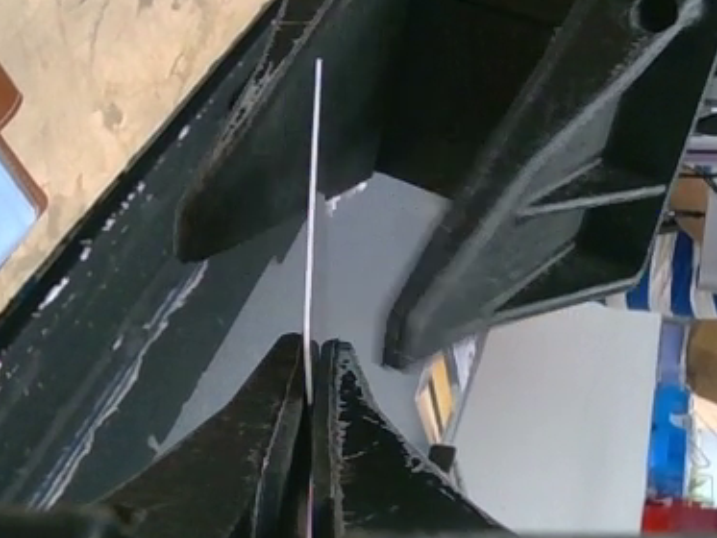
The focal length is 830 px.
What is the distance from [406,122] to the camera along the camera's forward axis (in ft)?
0.71

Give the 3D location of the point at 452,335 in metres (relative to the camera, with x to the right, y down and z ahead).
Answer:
(0.017, 0.012, 0.151)

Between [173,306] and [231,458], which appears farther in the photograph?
[173,306]

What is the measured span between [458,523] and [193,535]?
0.02 meters

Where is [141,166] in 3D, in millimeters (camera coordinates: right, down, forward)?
(-103, -49, 391)

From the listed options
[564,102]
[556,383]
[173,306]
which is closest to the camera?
[564,102]

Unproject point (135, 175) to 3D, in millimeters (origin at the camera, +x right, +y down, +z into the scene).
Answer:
(-105, -44, 387)

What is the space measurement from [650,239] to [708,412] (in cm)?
308.2

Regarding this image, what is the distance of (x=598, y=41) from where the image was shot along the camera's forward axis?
15.1cm

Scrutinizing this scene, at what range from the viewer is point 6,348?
319 mm

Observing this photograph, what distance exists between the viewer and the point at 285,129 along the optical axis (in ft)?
0.57

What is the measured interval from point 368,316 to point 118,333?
30.1 cm

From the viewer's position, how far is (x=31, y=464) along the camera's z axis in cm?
33.6

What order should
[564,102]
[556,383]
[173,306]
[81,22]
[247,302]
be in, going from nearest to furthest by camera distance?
[564,102] < [81,22] < [173,306] < [247,302] < [556,383]

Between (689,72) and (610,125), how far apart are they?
1.9cm

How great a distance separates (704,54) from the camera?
16.7cm

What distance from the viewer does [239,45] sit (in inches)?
18.21

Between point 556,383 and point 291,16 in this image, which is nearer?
point 291,16

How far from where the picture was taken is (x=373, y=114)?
0.685ft

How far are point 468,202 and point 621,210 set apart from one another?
0.06 meters

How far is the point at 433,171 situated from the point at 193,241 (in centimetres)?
7.9

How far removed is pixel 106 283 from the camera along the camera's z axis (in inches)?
14.49

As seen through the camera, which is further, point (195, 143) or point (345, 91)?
point (195, 143)
